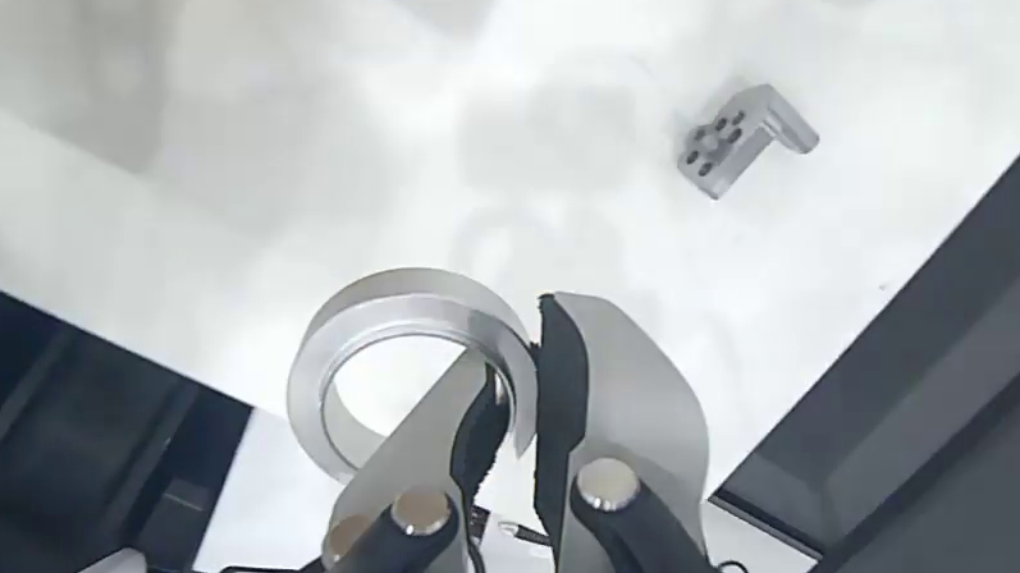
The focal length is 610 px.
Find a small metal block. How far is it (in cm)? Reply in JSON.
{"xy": [755, 115], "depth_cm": 21.7}
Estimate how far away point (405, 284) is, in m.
0.116
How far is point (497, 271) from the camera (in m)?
0.273
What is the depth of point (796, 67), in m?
0.228
